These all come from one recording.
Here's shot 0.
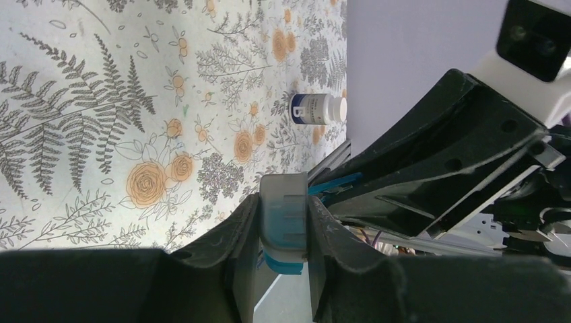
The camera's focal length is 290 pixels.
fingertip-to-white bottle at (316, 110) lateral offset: right by 4.9 cm
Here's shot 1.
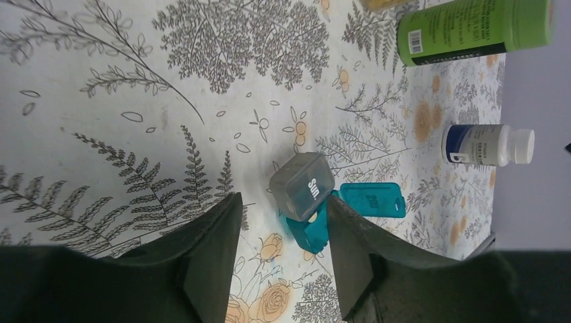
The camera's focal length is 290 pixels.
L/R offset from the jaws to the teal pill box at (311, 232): right by 1.8 cm
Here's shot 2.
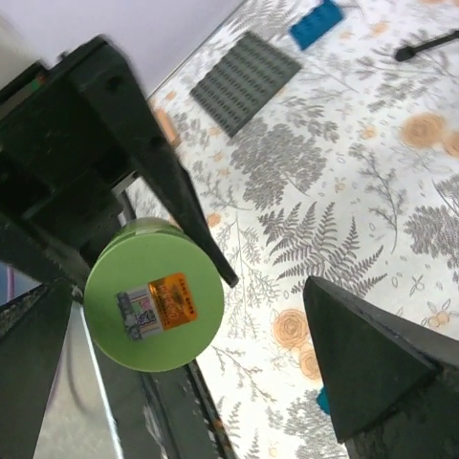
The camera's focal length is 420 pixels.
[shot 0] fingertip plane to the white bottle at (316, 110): 27.9 cm
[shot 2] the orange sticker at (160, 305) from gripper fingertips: 1.3 cm
